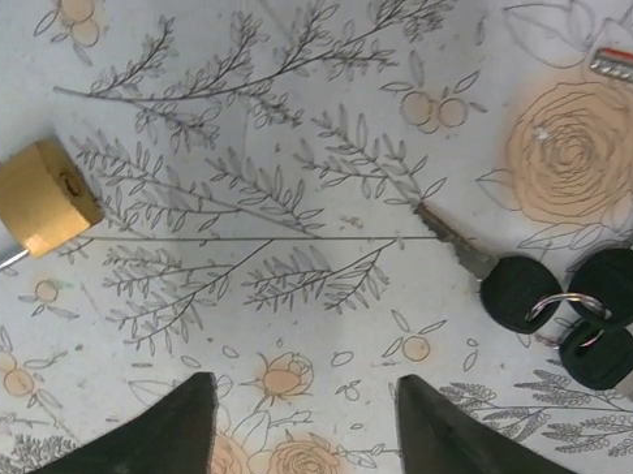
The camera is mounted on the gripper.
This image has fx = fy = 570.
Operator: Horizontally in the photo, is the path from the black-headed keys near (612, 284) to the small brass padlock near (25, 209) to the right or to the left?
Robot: left
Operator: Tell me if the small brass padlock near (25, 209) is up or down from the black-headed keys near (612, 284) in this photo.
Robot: up
